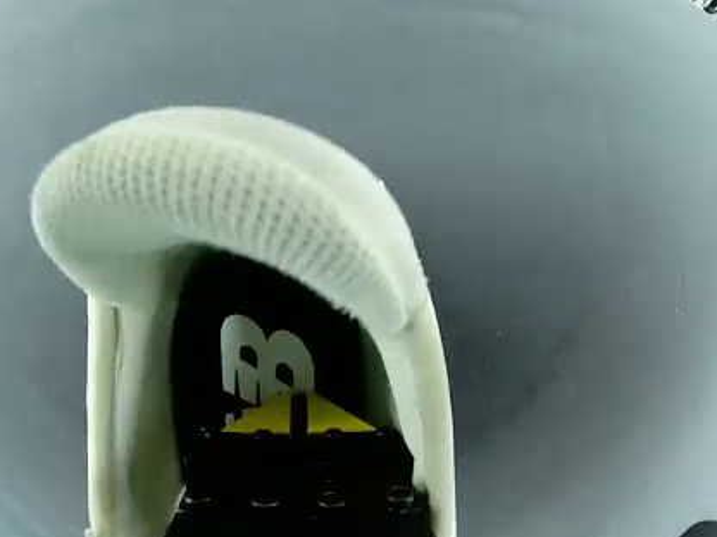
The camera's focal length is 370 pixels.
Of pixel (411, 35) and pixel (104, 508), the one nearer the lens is pixel (104, 508).
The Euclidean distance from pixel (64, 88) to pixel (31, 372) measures 16.5 cm.
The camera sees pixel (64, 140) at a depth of 13.9 cm.
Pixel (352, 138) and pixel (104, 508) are 15.9 cm apart.
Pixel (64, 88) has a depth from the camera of 14.2 cm.
